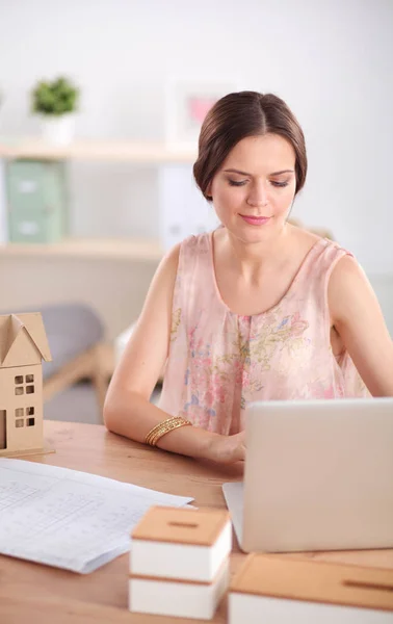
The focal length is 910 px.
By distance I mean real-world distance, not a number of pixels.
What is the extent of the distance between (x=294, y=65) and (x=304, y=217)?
1.90 feet

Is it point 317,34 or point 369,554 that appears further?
point 317,34

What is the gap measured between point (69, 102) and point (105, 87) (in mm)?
190

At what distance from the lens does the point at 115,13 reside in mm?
3494

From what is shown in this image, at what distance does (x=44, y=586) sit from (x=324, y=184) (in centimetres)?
256

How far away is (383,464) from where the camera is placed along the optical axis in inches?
47.6

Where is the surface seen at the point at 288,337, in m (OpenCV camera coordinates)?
(0.19, 0.05, 1.86)

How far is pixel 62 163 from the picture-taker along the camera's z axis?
3.70 m

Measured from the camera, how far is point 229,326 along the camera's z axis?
1.90 m

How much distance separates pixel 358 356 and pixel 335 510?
0.59m

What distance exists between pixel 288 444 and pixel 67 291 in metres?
2.84

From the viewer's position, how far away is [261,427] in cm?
119

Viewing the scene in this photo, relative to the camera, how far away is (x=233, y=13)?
3.42 metres

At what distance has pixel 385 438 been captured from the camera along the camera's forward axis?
47.2 inches

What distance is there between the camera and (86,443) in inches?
67.1

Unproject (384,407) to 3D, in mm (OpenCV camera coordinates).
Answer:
(245, 124, 1188)

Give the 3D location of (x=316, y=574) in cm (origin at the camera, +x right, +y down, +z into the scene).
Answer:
(14, 31, 108)

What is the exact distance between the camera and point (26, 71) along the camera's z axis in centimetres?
366

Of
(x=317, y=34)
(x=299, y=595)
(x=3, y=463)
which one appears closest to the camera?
(x=299, y=595)

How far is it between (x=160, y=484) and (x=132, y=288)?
7.94 ft

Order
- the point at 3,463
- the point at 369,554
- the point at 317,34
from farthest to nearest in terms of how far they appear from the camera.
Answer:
1. the point at 317,34
2. the point at 3,463
3. the point at 369,554

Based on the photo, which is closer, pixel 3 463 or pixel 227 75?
pixel 3 463
